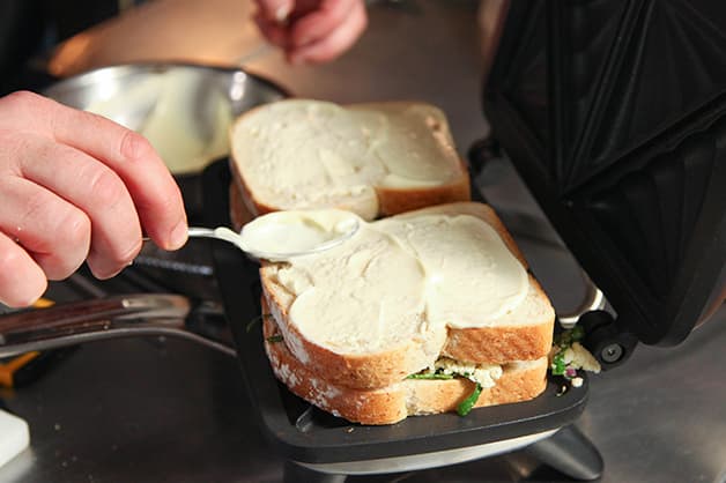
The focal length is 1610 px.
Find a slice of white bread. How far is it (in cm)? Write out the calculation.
Pixel: (413, 325)
Endpoints: (281, 332), (552, 311)
Size in pixels = √((552 − 281)² + (332 − 311)²) = 272 px
Actual size ≈ 12.0 cm
Distance from the camera = focal length × actual size / size in pixels = 1610 × 12.0 / 272 = 71.0 cm
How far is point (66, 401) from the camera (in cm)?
83.6
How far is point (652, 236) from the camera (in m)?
0.729
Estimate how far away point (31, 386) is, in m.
0.846
